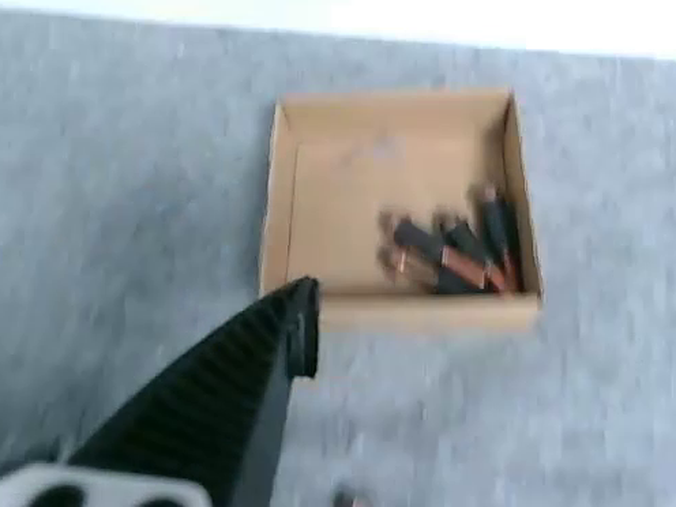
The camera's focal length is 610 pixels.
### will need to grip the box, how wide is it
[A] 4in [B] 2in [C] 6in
C

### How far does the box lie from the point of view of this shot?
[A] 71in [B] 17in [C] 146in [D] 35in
B

